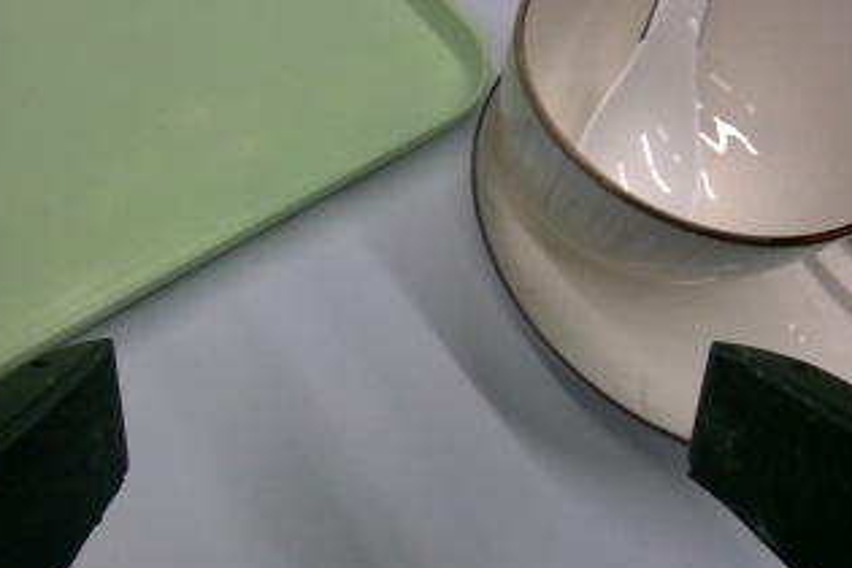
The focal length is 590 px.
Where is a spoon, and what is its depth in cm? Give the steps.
Location: (642, 131)
Endpoints: (600, 104), (695, 108)
Apparent size = √((695 − 600)² + (108 − 104)²) = 95 px
Physical size ≈ 3.2 cm
Depth = focal length × physical size ÷ apparent size = 590 × 3.2 ÷ 95 = 19.9 cm
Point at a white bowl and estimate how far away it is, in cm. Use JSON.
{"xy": [812, 74], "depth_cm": 18.8}
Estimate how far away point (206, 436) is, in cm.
18.9
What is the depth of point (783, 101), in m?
0.197
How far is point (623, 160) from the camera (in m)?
0.198
